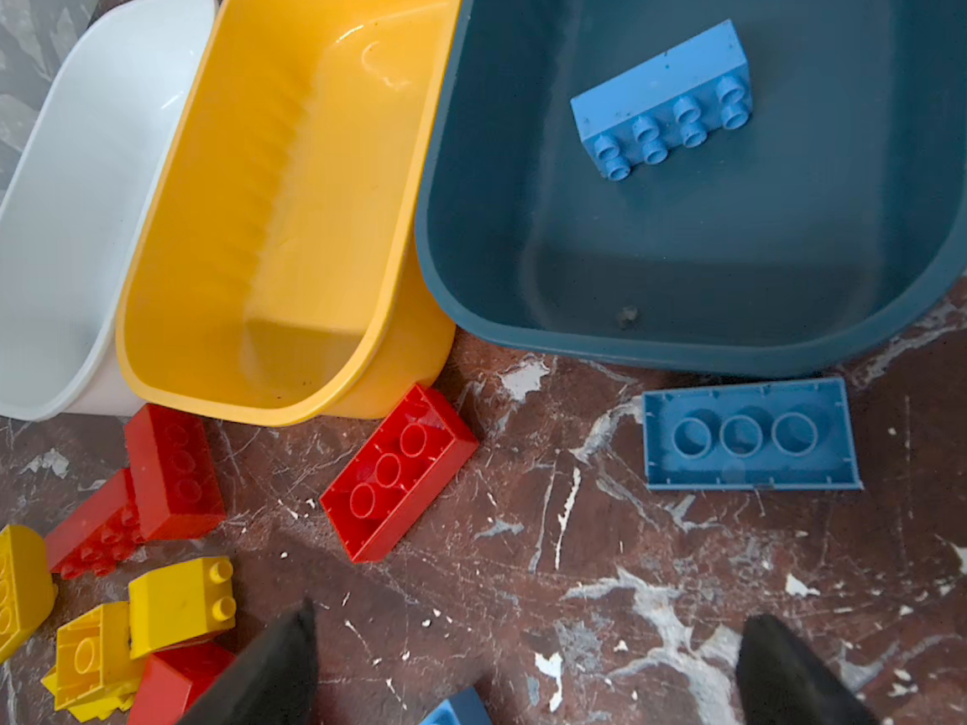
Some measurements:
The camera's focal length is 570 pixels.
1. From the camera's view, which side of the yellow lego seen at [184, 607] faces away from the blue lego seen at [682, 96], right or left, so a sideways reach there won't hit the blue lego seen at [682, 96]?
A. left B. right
A.
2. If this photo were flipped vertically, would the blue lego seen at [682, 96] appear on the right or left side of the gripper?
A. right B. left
A.
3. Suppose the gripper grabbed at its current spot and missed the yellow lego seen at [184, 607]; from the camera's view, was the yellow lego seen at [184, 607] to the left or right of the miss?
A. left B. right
A.
